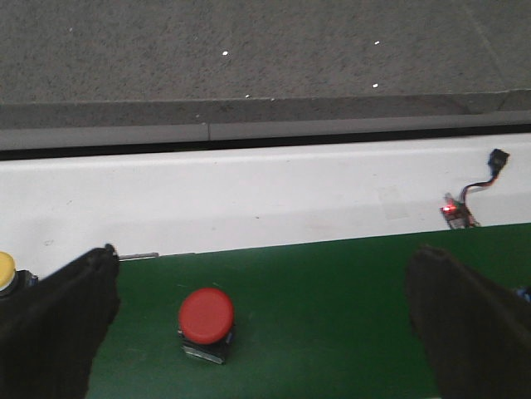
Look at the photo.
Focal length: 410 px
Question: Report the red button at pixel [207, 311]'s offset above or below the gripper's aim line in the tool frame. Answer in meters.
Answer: down 0.120 meters

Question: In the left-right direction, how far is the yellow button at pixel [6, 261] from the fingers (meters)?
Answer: left 0.226 meters

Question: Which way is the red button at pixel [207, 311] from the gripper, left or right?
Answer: left

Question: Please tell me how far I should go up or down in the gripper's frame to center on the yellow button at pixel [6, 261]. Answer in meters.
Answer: down 0.121 meters

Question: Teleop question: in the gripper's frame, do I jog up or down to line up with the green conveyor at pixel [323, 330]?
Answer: down

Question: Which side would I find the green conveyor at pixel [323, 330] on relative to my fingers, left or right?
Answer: right

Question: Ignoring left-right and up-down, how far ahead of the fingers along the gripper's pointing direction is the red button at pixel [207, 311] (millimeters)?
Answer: approximately 149 millimeters

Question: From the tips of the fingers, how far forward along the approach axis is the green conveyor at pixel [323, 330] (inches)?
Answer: approximately 7.6 inches

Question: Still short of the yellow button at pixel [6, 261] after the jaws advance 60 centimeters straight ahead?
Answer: nope

